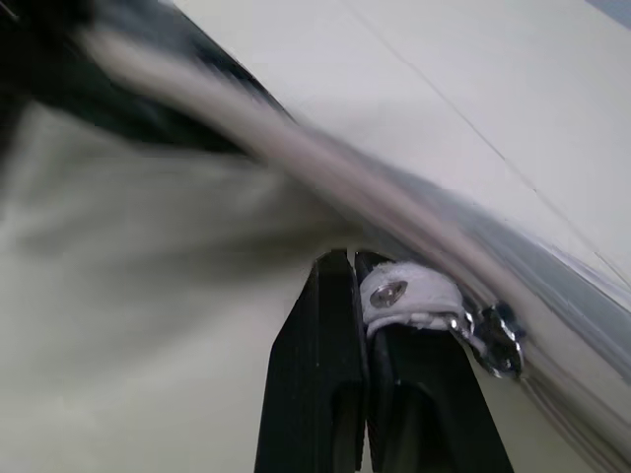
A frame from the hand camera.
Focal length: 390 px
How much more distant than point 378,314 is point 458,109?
The distance from the camera to point 458,109 minus the distance to point 378,314 comes out to 8.4 inches.
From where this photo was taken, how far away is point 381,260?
The range from the camera to point 381,260 is 3.0 inches.
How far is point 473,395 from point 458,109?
Point 473,395 and point 458,109 are 10.3 inches apart.
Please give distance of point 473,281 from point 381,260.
The estimated distance from point 381,260 to point 473,281 is 0.7 inches.
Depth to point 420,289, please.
The picture puts point 420,289 at a depth of 2.6 inches.
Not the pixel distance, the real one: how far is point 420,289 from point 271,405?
distance from point 420,289 to point 271,405 is roughly 1.2 inches
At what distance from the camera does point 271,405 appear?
Along the camera's viewing axis, point 271,405 is 2.2 inches out.
